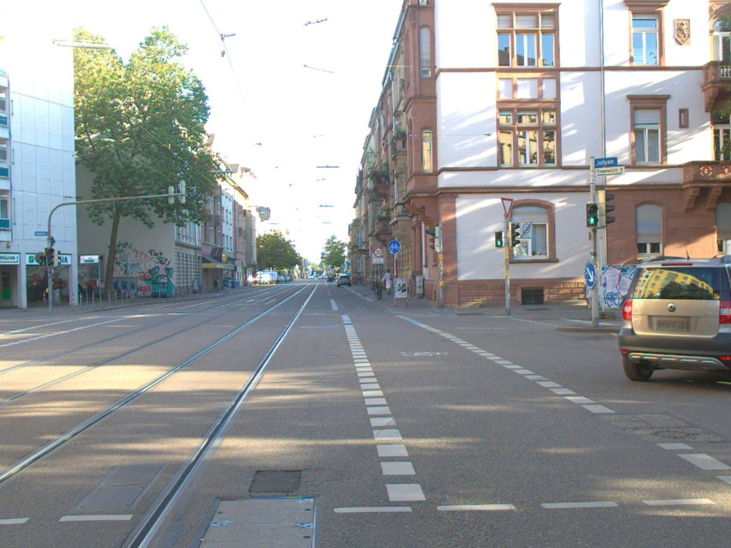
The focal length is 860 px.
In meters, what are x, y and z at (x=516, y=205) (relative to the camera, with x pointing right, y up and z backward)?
(6.53, 2.82, -36.75)

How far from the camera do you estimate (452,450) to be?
733 centimetres

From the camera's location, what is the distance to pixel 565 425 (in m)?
8.43

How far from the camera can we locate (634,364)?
11.5 metres

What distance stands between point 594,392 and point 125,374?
7613 mm

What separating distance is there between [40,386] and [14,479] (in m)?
6.43

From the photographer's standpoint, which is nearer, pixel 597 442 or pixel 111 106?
pixel 597 442

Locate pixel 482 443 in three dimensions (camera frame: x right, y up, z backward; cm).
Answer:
(103, -142, -754)

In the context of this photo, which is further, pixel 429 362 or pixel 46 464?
pixel 429 362

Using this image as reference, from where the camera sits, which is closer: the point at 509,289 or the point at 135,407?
the point at 135,407

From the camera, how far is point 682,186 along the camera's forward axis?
36631 mm

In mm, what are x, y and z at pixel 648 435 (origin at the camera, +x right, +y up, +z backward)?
(2593, -1411, -7766)

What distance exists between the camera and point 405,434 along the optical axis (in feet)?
26.3

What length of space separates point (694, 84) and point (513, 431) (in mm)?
32807

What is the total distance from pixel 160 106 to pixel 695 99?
131ft

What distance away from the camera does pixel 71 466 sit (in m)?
7.16

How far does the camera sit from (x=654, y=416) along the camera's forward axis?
29.1 ft

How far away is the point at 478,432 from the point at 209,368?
24.5 feet

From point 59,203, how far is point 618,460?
174ft

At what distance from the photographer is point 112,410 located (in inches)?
400

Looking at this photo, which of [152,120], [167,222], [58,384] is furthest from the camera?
[167,222]

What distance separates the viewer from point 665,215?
121 feet

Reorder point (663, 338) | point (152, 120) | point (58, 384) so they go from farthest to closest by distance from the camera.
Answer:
1. point (152, 120)
2. point (58, 384)
3. point (663, 338)
